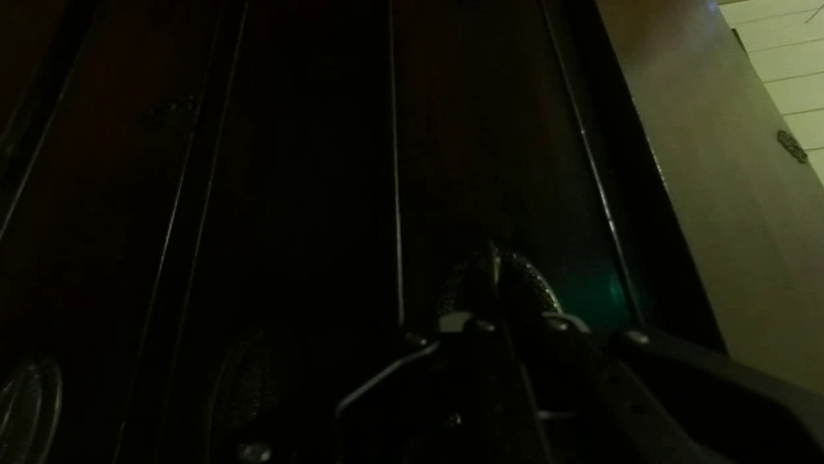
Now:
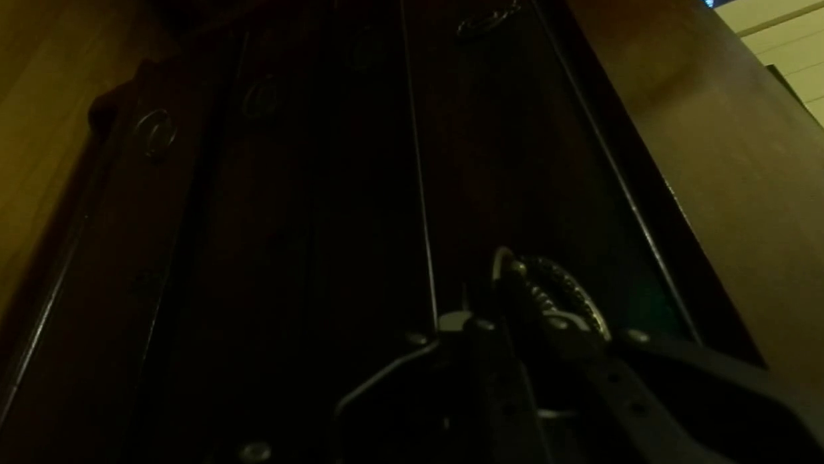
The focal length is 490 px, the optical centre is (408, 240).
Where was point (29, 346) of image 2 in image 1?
out of view
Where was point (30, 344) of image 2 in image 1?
out of view
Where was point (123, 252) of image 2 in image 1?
out of view
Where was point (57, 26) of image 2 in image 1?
out of view
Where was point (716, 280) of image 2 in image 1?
[670, 218]
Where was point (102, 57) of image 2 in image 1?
out of view
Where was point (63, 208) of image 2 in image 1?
out of view
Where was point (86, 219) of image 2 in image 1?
out of view
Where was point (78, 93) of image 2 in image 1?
out of view
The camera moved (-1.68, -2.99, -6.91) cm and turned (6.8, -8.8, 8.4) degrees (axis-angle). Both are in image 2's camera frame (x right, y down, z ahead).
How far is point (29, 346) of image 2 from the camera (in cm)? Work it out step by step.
Same point in image 1: out of view, so can't triangulate
Estimated depth ≈ 57.9 cm
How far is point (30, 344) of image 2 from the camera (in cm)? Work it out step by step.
Same point in image 1: out of view, so can't triangulate
Estimated depth ≈ 58.1 cm
